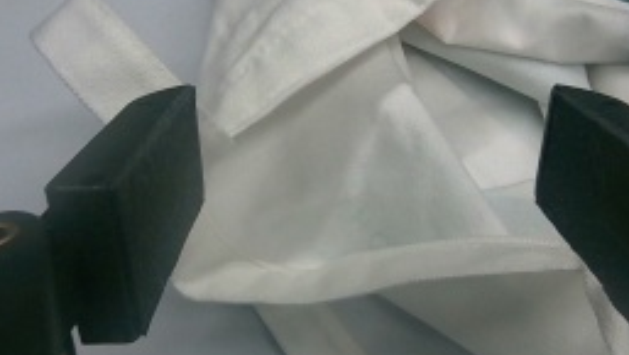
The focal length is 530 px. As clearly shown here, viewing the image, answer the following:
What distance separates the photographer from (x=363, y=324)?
21.0cm

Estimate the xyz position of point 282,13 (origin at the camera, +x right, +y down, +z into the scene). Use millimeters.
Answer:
(-12, -61, 195)

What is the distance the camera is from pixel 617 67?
25.5cm

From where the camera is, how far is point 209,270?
0.626 feet

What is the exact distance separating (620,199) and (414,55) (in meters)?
0.222

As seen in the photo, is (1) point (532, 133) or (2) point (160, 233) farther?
(1) point (532, 133)

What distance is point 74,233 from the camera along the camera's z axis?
2.92 inches

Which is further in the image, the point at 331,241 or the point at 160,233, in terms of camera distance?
the point at 331,241

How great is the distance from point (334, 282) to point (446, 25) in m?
0.155

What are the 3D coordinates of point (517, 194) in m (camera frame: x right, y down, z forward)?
(0.077, 0.006, 0.199)

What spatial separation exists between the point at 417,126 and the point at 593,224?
116 millimetres

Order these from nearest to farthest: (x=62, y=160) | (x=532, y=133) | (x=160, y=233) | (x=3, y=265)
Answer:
(x=3, y=265), (x=160, y=233), (x=62, y=160), (x=532, y=133)

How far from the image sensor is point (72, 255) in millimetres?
76

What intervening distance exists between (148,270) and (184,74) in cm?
20.7

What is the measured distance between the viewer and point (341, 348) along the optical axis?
0.203m

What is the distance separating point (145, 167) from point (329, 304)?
0.476 ft

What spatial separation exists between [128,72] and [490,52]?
18.5 centimetres

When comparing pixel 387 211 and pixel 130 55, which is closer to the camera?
pixel 130 55

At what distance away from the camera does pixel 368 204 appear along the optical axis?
20.6cm

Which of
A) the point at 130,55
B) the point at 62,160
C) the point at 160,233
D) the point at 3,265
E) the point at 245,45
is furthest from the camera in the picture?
the point at 62,160

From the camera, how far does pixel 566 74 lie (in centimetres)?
25.8

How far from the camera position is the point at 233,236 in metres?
0.210

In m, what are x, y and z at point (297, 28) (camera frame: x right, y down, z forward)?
(-0.006, -0.054, 0.189)
